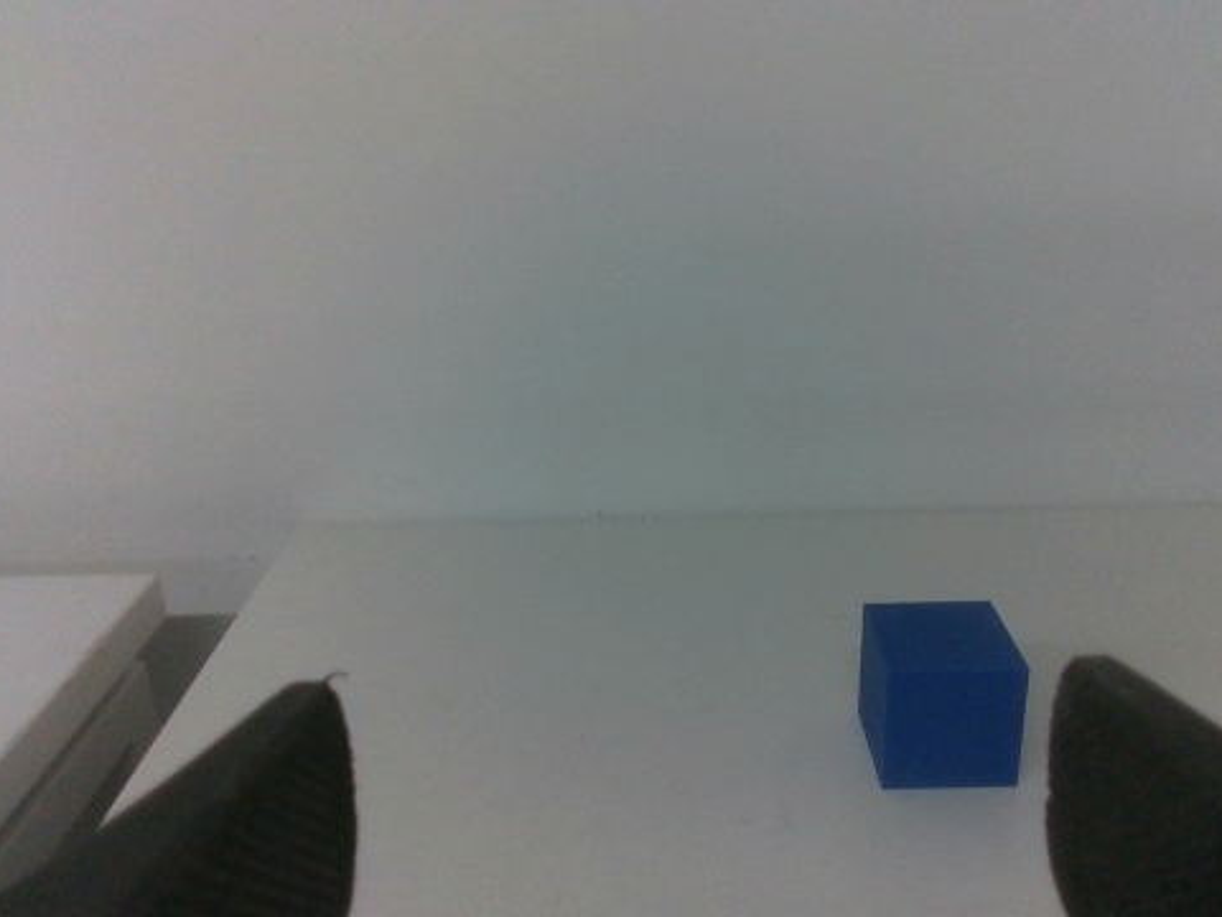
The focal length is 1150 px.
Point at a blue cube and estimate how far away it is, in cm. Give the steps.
Pixel: (943, 661)
Opposite edges: (943, 602), (943, 785)
Apparent size = 785 - 602 = 183 px
Real size ~ 6.9 cm
Depth = focal length * real size / apparent size = 1150 * 6.9 / 183 = 43.4 cm
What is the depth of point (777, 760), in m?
0.449
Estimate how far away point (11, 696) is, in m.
0.500
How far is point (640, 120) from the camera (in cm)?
57.8
